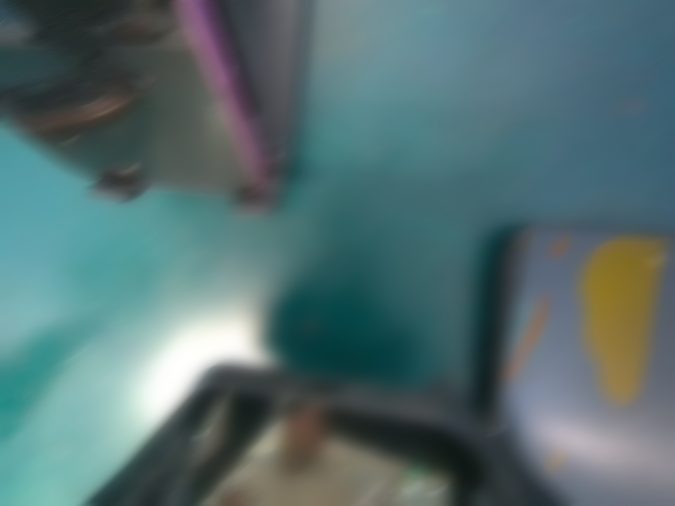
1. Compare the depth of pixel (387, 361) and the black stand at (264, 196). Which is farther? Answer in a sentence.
Pixel (387, 361) is deeper.
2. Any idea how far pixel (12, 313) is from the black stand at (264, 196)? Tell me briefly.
approx 140 mm
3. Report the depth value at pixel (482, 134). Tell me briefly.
106 mm from the camera.
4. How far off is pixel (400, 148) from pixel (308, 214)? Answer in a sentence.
They're about 42 mm apart.
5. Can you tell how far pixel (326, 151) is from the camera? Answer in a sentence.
The depth is 109 mm.
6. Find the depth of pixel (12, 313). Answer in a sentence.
I'd estimate 124 mm.
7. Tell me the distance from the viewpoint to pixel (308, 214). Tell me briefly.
About 112 mm from the camera.
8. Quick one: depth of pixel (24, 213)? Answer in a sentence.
Pixel (24, 213) sits about 119 mm away.
